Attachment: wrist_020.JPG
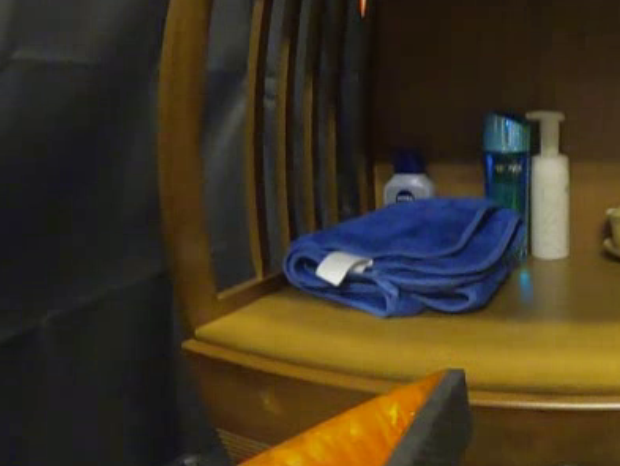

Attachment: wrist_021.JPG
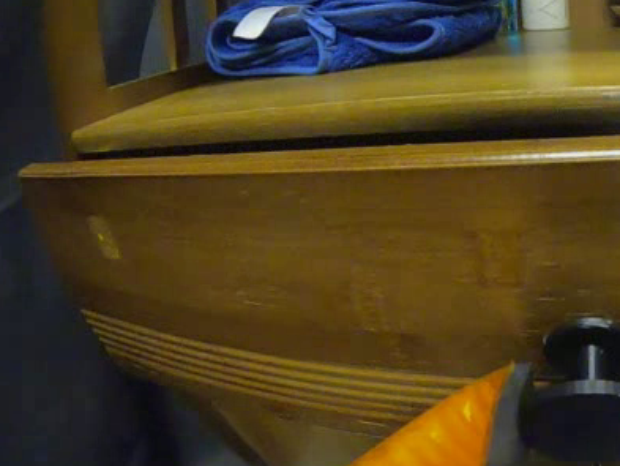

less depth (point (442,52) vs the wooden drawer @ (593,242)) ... the wooden drawer @ (593,242)
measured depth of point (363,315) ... 6.5 inches
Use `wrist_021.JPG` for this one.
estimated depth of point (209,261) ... 7.4 inches
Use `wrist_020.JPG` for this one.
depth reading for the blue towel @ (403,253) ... 17.0 inches
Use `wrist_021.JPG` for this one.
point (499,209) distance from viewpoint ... 4.9 inches
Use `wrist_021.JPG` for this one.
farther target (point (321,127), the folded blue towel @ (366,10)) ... the folded blue towel @ (366,10)
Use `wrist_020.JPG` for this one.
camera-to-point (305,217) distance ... 22.4 inches
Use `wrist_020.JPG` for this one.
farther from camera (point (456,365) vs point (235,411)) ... point (235,411)
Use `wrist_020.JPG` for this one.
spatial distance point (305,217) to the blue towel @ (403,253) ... 6.5 inches
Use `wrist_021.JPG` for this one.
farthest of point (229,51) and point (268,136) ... point (229,51)
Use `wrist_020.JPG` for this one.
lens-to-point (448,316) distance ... 16.3 inches
